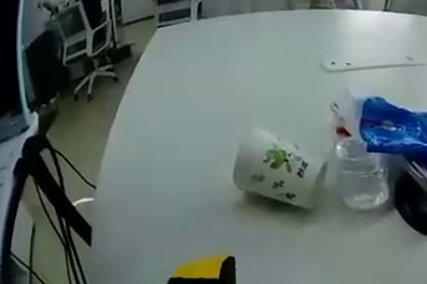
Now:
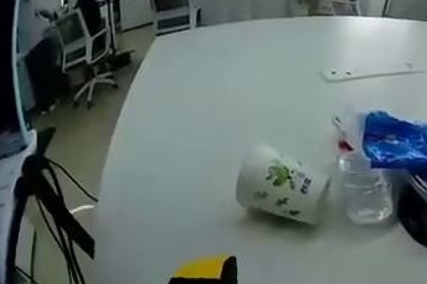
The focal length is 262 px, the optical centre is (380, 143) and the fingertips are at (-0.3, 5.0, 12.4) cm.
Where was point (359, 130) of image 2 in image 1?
[356, 115]
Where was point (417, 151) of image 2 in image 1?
[414, 138]
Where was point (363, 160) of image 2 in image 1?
[359, 145]
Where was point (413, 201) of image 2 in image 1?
[410, 188]
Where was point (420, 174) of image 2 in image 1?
[416, 160]
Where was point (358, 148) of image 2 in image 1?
[355, 133]
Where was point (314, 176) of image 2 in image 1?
[311, 160]
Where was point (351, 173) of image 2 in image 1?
[348, 159]
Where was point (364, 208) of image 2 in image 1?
[360, 193]
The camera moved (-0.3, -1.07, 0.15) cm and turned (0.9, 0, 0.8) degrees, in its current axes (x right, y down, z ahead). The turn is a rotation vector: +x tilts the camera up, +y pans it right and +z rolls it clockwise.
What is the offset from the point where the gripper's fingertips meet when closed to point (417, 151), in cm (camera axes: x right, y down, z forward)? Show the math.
Same point in image 1: (414, 138)
Lens distortion: small
Without the rotation = (414, 138) rotated by (-0.9, 0, -0.8) degrees = (414, 142)
Disparity in y = 142 - 151 = -9 px, too small to triangulate
Depth by eye ≈ 28.5 cm
Right of the camera = (x - centre x) * depth / focal length = (417 - 380) * 28.5 / 262 = 4.0 cm
Down from the camera = (y - centre y) * depth / focal length = (151 - 143) * 28.5 / 262 = 0.9 cm
From the fingertips = (right, down, depth) - fingertips = (4.0, 0.9, 28.5) - (-0.3, 5.0, 12.4) = (4.3, -4.1, 16.1) cm
Would closing now pinch that exact spot? no
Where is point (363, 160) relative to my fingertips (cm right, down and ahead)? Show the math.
Same point in image 1: (359, 145)
Lens distortion: small
Without the rotation = (359, 145) rotated by (-0.9, 0, -0.8) degrees = (359, 149)
Disparity in y = 149 - 160 = -11 px
Pixels from centre = 149 - 143 = 6 px
Depth = (focal length * move down - pixels from centre * move ahead) / disparity = (262 * (-1.07) - 6 * 0.15) / (-11) = (-280.34 - 0.9) / (-11) = -281.24 / (-11) = 25.6 cm
Right of the camera = (x - centre x) * depth / focal length = (363 - 380) * 25.6 / 262 = -1.7 cm
Down from the camera = (y - centre y) * depth / focal length = (160 - 143) * 25.6 / 262 = 1.7 cm
From the fingertips = (right, down, depth) - fingertips = (-1.7, 1.7, 25.6) - (-0.3, 5.0, 12.4) = (-1.4, -3.3, 13.2) cm
Would closing now pinch that exact spot? no
